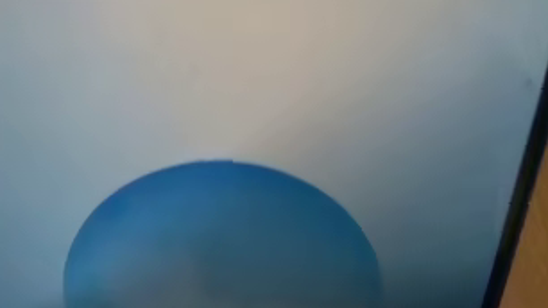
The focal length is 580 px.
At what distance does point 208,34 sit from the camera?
64mm

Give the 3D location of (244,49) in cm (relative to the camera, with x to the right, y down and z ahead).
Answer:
(-0.3, -1.1, 6.5)

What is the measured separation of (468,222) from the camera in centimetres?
7.4

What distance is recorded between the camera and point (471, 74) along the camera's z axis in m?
0.066

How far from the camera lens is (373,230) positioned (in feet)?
0.243

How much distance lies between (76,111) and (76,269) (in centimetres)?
2.2

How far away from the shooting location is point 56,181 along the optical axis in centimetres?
7.0

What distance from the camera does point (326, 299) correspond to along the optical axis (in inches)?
3.08

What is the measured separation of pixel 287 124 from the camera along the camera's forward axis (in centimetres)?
6.8

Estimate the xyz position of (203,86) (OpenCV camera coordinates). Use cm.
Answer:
(-0.8, -0.8, 6.6)

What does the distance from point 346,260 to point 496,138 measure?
2.3cm

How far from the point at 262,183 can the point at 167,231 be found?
0.55 inches

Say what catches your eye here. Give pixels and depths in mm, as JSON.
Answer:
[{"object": "phone", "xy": [233, 129], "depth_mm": 68}]

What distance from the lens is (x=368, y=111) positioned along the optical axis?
0.068m

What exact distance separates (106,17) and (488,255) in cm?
5.5
